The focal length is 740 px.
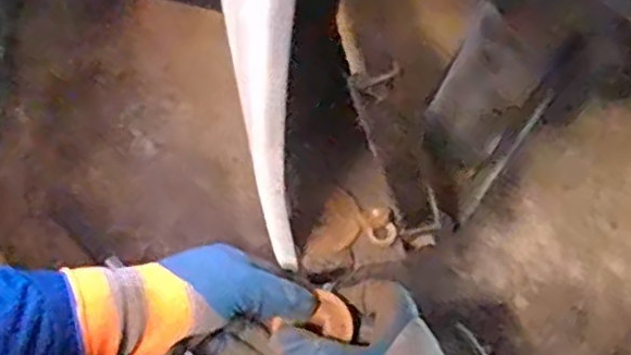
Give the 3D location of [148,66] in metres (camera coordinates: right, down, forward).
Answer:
(-0.231, -0.151, 1.014)

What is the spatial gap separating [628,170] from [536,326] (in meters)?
0.272

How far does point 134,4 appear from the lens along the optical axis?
39.79 inches

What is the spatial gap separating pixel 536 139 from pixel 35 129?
0.647 meters

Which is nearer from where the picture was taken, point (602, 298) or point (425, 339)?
point (425, 339)

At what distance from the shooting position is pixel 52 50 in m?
0.964

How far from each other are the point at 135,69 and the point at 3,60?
0.172m

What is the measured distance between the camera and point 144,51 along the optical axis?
1013mm

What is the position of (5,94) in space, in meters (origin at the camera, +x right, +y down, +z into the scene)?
(-0.407, -0.110, 0.944)

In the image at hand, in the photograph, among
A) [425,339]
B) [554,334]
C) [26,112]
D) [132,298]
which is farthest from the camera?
[26,112]

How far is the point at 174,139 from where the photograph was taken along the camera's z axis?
0.962 meters

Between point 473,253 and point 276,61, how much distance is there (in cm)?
63.3

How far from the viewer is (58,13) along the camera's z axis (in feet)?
3.168

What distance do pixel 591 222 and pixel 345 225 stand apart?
50.2 centimetres

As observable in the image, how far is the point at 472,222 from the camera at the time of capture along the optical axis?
899 mm

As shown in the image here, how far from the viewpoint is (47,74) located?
3.160ft

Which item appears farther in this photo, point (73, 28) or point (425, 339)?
point (73, 28)

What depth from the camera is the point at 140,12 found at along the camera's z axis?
3.326 ft

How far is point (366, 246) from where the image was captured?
0.565 meters

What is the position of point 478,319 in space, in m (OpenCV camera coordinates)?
(0.186, 0.166, 0.869)

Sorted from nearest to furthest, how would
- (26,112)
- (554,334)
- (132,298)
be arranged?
(132,298), (554,334), (26,112)

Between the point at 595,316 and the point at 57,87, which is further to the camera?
the point at 57,87

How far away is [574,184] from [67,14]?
27.02 inches
